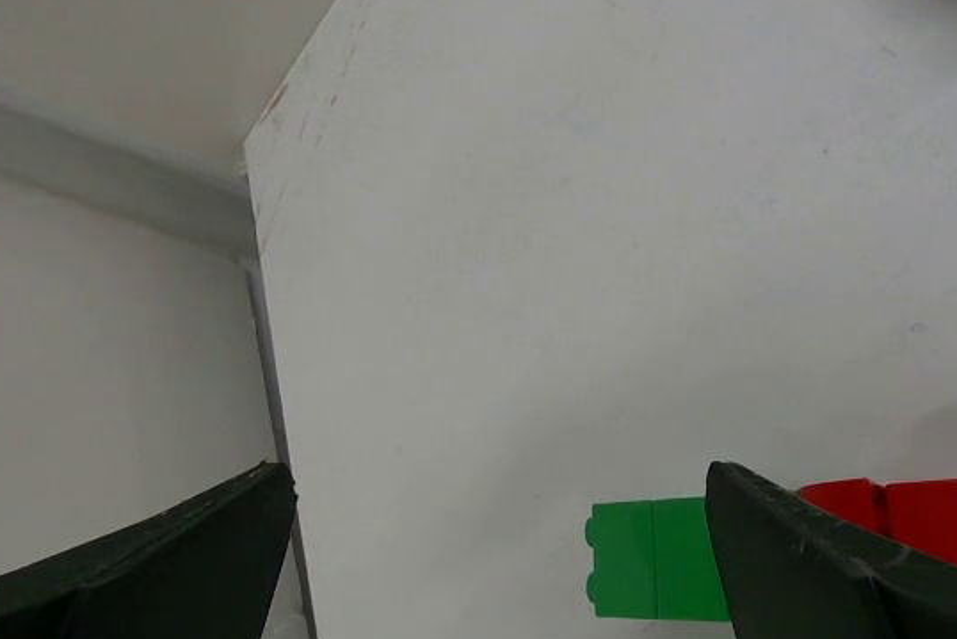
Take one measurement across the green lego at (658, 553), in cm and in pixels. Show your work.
Actual size ≈ 3.1 cm
Edges: (658, 501), (658, 618)
Size in the image = 618 - 501 = 117 px
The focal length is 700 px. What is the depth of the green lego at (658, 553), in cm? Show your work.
Distance from the camera = focal length * actual size / size in the image = 700 * 3.1 / 117 = 18.5 cm
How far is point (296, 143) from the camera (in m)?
0.505
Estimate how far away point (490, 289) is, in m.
0.331
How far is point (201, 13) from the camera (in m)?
0.478
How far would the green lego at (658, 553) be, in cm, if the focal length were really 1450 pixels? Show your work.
Distance from the camera = focal length * actual size / size in the image = 1450 * 3.1 / 117 = 38.4 cm
